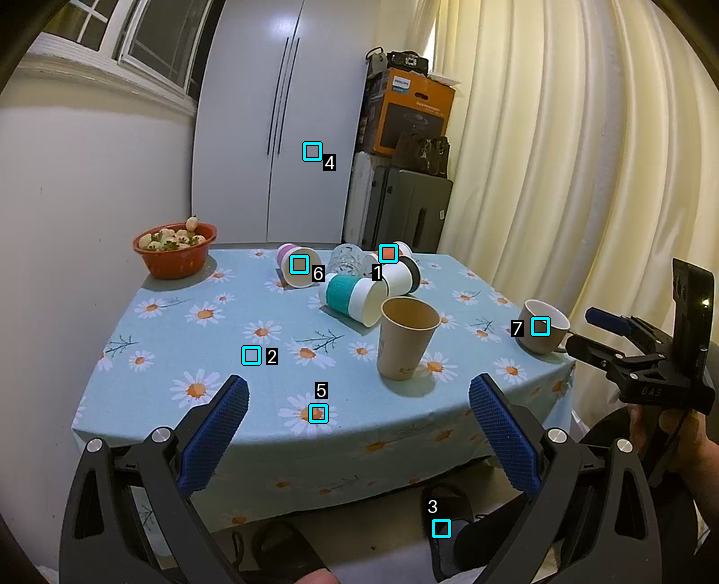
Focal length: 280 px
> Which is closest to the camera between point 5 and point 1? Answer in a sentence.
Point 5 is the nearer one.
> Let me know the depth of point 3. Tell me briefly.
Close to 42.6 centimetres.
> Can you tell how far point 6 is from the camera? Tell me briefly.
Roughly 48.3 centimetres.
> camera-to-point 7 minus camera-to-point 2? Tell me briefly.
Approximately 6.2 centimetres.
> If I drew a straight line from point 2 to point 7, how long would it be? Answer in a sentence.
It's about 44.4 centimetres.
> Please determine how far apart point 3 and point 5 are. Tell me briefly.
Roughly 45.3 centimetres in a straight line.
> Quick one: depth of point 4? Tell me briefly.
150.8 centimetres.
